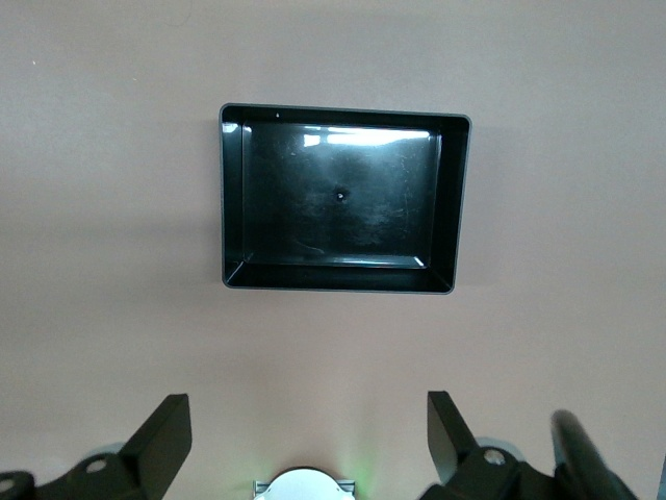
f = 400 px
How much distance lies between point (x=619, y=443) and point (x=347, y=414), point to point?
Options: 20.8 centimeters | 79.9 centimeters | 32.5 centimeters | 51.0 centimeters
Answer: 51.0 centimeters
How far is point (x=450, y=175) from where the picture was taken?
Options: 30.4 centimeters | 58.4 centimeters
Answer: 58.4 centimeters
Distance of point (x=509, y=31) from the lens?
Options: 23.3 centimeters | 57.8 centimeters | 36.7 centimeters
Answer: 57.8 centimeters
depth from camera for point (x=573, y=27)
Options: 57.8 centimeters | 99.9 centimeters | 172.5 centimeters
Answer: 57.8 centimeters
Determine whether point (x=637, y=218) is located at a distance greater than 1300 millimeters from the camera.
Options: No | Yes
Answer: No
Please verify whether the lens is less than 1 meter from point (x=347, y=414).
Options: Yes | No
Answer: Yes
